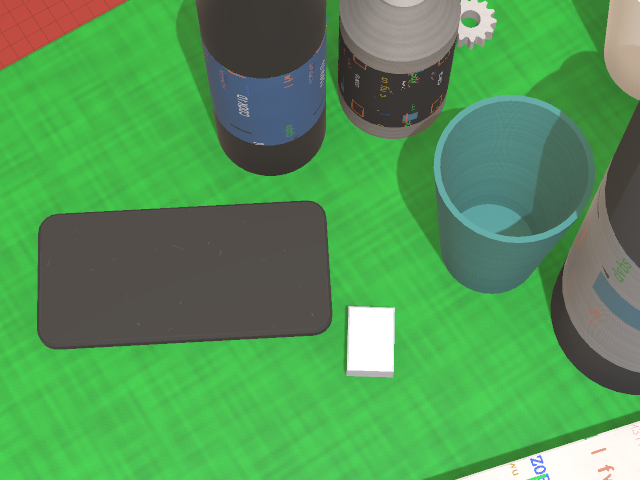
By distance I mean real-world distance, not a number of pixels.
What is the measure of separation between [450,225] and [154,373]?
0.577 feet

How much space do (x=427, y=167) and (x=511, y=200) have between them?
51mm

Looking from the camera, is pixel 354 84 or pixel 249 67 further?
pixel 354 84

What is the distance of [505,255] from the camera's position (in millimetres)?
672

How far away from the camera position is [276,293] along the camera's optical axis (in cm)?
74.3

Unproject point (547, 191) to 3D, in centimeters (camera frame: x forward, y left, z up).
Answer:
(72.1, -11.4, 2.4)

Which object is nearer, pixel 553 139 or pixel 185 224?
pixel 553 139

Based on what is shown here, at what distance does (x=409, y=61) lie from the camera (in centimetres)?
69.8

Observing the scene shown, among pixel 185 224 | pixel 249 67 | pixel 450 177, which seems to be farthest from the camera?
pixel 185 224

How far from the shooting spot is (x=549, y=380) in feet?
2.409

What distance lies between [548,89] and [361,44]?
142 mm

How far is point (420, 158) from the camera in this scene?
2.554 ft

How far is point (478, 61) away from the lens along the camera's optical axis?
0.799 metres

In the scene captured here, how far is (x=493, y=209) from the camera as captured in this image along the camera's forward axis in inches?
30.05

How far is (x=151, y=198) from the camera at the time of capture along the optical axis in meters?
0.770

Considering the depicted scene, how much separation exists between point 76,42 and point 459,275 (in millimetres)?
254

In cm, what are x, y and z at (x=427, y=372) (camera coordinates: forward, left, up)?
(73.6, -5.5, -6.8)
